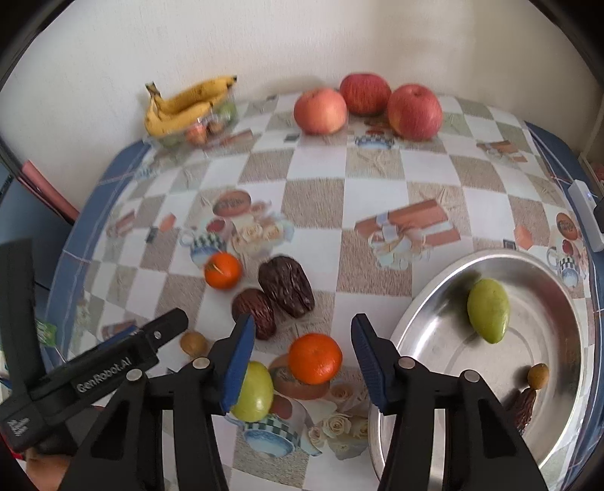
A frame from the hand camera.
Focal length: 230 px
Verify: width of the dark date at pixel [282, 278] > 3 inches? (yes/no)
no

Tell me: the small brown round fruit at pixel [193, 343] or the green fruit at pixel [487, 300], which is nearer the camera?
green fruit

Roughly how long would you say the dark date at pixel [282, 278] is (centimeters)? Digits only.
5.2

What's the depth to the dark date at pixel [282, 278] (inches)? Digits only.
7.1

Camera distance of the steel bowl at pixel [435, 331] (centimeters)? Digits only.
16.1

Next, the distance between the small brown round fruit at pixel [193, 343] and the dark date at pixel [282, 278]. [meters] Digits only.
0.103

